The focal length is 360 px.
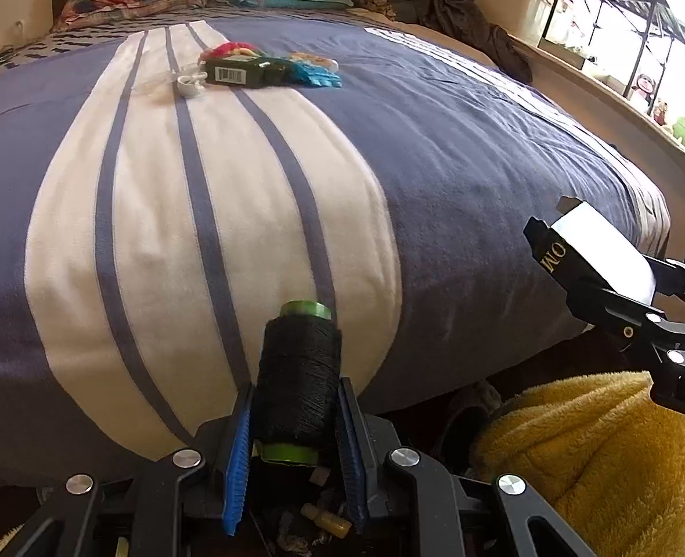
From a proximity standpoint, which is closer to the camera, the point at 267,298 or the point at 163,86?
the point at 267,298

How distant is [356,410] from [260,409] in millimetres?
29

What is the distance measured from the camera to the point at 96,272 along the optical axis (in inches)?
5.48

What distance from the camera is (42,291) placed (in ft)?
0.415

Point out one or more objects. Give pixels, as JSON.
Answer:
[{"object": "black thread spool", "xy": [298, 380]}, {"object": "window ledge", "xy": [627, 112]}]

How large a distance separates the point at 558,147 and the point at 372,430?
439 mm

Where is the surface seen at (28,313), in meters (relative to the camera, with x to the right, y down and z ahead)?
(-0.151, 0.014, 0.123)

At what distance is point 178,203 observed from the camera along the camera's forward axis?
0.537ft

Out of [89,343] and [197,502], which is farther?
[89,343]

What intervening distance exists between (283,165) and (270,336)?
4.47 inches

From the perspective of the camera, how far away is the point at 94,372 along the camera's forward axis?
0.144 m

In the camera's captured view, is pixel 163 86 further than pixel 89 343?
Yes

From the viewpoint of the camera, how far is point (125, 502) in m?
0.056

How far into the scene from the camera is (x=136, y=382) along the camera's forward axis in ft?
0.520

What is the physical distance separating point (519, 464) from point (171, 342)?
1.453ft

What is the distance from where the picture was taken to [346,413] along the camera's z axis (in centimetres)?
9.7

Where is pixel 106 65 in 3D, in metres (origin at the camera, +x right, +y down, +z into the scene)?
(-0.334, -0.328, 0.374)

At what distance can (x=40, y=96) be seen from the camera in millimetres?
282
